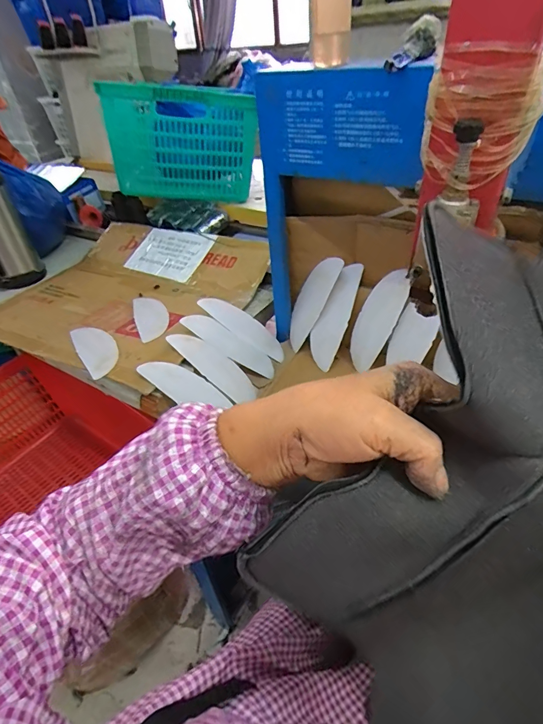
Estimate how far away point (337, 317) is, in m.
0.73
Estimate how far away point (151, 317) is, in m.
0.82
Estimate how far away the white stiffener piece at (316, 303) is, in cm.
75.6
